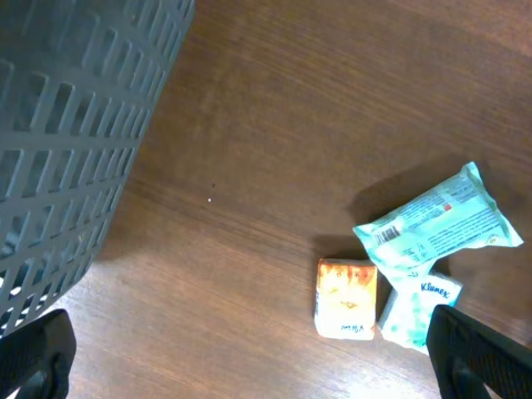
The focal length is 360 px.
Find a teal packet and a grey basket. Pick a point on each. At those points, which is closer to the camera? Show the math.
Teal packet: at (450, 221), depth ≈ 32.0 cm
Grey basket: at (32, 77), depth ≈ 16.4 cm
Compare the depths: 16.4 < 32.0
Answer: grey basket
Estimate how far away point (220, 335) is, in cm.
38.8
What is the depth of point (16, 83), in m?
0.150
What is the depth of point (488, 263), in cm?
35.3
